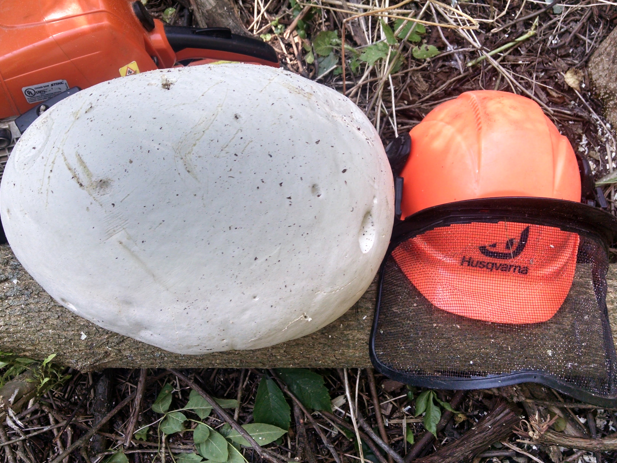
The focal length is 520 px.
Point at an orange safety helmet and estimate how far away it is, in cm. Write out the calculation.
Pixel: (495, 256)
Edge pixels: (473, 93), (512, 381)
Size in the image = √((512 − 473)² + (381 − 93)²) = 291 px
Real size ≈ 33.5 cm
Distance = focal length × real size ÷ size in the image = 520 × 33.5 ÷ 291 = 59.9 cm
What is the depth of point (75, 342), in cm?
67.6
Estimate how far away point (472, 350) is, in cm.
58.5
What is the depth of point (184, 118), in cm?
49.6
